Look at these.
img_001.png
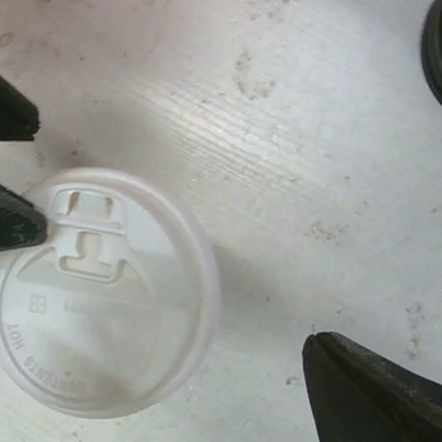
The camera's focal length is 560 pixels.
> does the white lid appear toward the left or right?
left
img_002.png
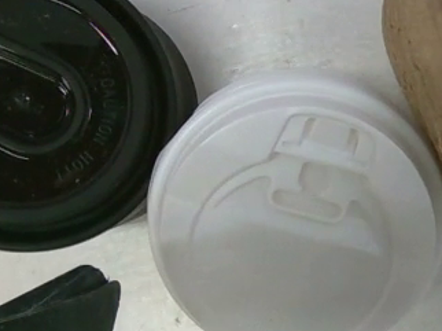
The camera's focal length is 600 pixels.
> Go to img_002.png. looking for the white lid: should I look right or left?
right
